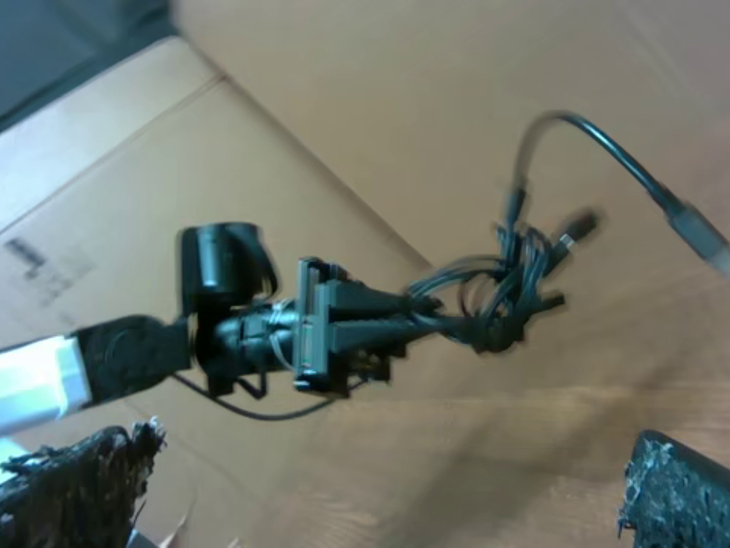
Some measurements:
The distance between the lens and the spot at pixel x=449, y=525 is 44.1 cm.
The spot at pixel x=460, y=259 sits 104.0 cm from the camera.
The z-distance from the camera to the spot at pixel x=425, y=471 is 53.9 cm.
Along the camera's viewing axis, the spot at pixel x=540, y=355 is 50.7 cm out.
